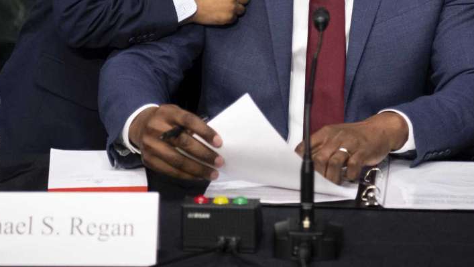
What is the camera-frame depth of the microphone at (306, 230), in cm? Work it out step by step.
Opposite edges: (314, 11), (313, 262)
Real span across the view ≈ 33.4 cm
Span in the image = √((314 - 313)² + (262 - 11)²) = 251 px
Focal length ≈ 1920 px
Depth = focal length · real span / span in the image = 1920 · 33.4 / 251 = 255.5 cm
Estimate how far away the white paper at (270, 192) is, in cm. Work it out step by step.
Opposite edges: (212, 181), (352, 199)
Real span across the view ≈ 20.2 cm
Span in the image = √((352 - 212)² + (199 - 181)²) = 141 px
Depth = focal length · real span / span in the image = 1920 · 20.2 / 141 = 275.1 cm
